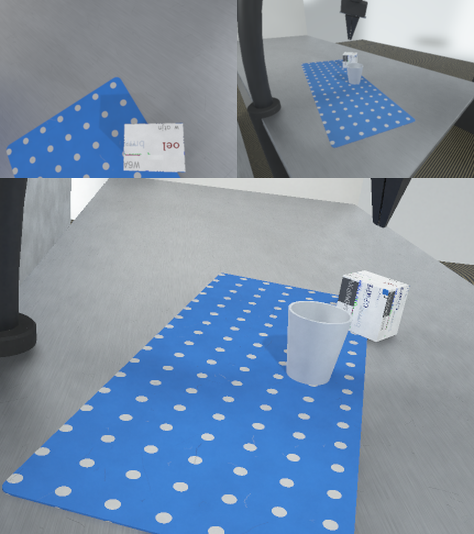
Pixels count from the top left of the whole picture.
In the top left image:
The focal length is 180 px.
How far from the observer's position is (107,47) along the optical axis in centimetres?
36.5

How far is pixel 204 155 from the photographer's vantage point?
0.254m

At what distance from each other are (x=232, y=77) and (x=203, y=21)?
11.7 centimetres

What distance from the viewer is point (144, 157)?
0.208m

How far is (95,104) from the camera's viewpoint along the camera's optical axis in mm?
333

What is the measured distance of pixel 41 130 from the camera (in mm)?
350

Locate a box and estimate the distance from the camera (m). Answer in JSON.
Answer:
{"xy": [154, 147], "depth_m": 0.208}

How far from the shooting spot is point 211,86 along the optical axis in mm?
283

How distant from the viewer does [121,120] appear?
1.016ft

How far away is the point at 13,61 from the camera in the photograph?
424 mm

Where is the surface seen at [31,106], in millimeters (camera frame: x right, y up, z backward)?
(-172, -37, -375)

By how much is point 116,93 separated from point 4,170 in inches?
10.10

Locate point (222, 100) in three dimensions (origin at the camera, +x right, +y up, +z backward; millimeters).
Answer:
(169, -19, -271)

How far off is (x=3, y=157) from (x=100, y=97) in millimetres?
222

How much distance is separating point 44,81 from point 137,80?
195mm
